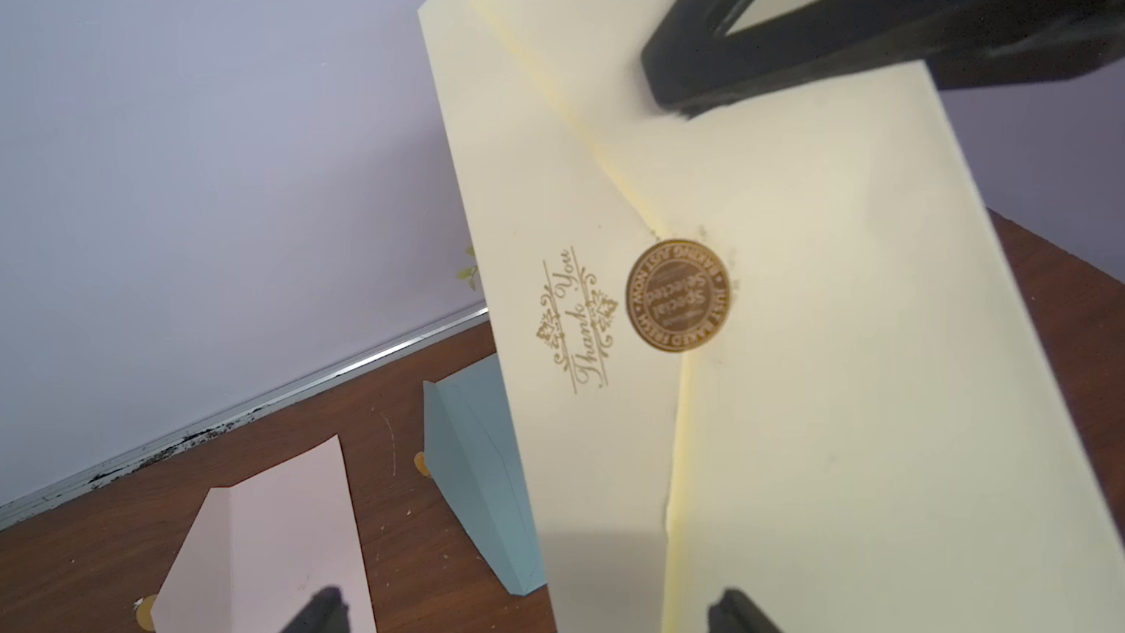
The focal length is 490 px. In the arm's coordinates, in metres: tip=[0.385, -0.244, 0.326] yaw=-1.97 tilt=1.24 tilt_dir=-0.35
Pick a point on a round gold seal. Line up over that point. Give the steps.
Round gold seal: pixel (678, 295)
Going straight down, the gripper lands: below the picture
Error right in the picture ≈ 0.040 m
Error up in the picture ≈ 0.057 m
Picture right, in the arm's axes = (cos(yaw), sin(yaw)) = (cos(-1.97), sin(-1.97)) = (-0.389, -0.921)
Picture up, in the arm's axes = (-sin(yaw), cos(yaw)) = (0.921, -0.389)
Move = error right × picture right + error up × picture up = 0.040 × (-0.389, -0.921) + 0.057 × (0.921, -0.389) = (0.037, -0.059) m
Goal = tip + move = (0.385, -0.244) + (0.037, -0.059) = (0.422, -0.303) m
Distance to move = √(0.037² + (-0.059)²) = 0.070 m
Already lined up (within 0.02 m)? 0.070 ≥ 0.02, so no
